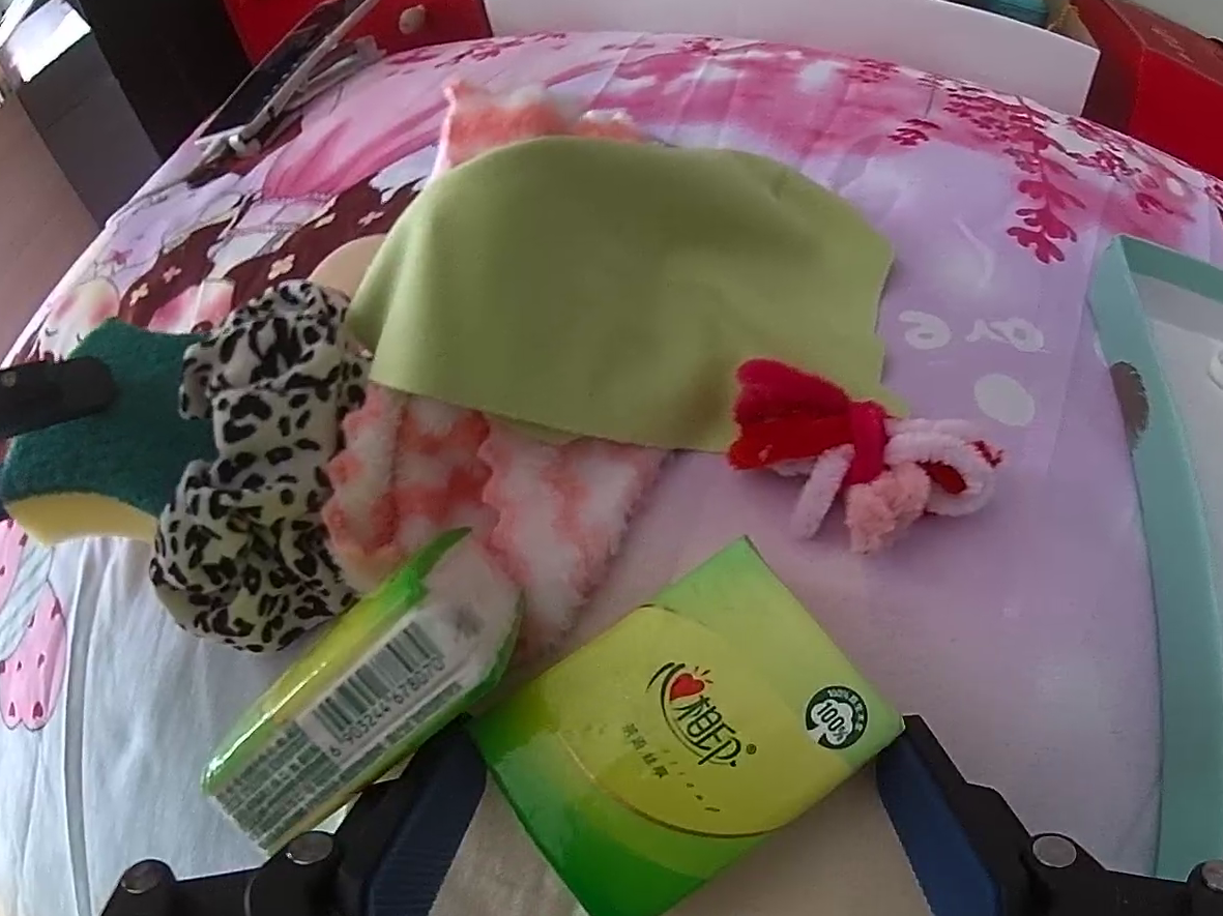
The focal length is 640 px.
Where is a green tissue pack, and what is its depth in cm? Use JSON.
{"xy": [706, 717], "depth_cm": 10.2}
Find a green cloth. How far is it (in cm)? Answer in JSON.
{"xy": [562, 284], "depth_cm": 12.3}
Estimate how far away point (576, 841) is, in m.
0.096
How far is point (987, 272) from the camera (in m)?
0.179
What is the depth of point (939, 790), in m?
0.087
